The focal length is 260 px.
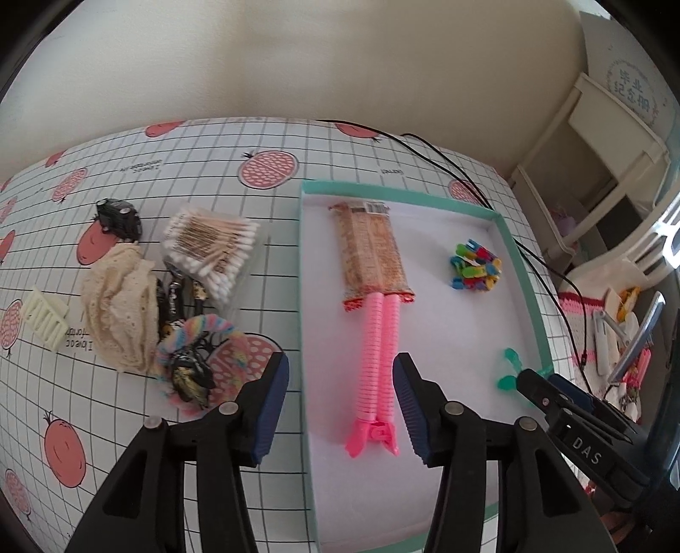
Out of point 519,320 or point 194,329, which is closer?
point 194,329

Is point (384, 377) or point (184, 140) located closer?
point (384, 377)

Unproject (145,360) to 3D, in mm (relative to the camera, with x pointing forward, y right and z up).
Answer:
(124, -119, -42)

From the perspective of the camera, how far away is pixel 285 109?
1.136 ft

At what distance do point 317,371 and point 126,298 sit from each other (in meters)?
0.131

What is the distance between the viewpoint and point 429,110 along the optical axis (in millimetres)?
345

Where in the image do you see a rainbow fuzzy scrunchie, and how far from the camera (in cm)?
(199, 340), 14.9 cm

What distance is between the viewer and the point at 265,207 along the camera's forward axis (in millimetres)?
226

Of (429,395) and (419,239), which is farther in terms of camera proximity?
(419,239)

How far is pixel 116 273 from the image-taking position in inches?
4.99

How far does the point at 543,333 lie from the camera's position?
0.196m

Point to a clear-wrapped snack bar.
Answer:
[369,250]

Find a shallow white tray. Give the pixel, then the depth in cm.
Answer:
(304, 298), 19.2 cm

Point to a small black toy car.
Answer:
(119, 216)

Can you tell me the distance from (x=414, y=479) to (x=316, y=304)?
15.1cm

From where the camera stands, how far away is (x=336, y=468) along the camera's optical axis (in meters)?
0.145

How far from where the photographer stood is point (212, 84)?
280 millimetres

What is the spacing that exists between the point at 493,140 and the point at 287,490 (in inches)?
23.17

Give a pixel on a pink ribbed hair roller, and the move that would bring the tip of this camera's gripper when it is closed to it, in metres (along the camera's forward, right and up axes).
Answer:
(380,340), offset (0.026, 0.025, 0.005)

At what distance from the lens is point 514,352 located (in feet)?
0.660

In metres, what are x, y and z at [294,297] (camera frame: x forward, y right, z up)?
(0.194, -0.034, -0.004)

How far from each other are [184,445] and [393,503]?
155 mm
